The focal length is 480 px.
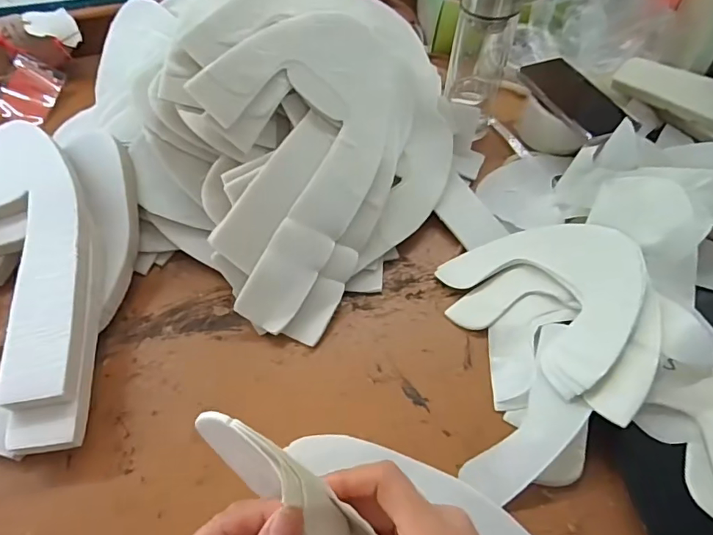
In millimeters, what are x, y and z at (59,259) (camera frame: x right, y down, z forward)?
(-280, -8, 449)

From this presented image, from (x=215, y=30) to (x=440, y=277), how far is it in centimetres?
34.2

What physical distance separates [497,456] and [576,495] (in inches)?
2.67

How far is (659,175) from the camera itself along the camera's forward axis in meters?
0.535

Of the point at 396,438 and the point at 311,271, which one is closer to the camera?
the point at 396,438

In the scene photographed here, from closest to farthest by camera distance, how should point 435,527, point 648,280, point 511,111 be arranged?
1. point 435,527
2. point 648,280
3. point 511,111

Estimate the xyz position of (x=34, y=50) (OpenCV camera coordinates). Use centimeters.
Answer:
(-48.7, -32.7, 72.9)

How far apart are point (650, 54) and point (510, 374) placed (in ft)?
1.897

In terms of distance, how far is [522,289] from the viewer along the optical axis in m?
0.501

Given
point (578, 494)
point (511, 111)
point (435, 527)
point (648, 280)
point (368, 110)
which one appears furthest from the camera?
point (511, 111)

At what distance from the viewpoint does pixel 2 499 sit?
1.275ft

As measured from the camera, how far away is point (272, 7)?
0.507 metres

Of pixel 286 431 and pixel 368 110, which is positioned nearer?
pixel 286 431

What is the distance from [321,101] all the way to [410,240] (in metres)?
0.180

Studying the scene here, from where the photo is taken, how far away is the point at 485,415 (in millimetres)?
433

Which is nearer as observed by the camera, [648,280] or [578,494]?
[578,494]

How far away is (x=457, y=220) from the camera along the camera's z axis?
568mm

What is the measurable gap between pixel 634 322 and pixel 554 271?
0.093m

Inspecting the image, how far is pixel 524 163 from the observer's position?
24.75 inches

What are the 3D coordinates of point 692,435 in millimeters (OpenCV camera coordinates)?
(277, 139, 400)

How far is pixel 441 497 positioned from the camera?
0.388 m

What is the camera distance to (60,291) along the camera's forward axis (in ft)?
1.418

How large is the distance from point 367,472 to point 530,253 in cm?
35.1
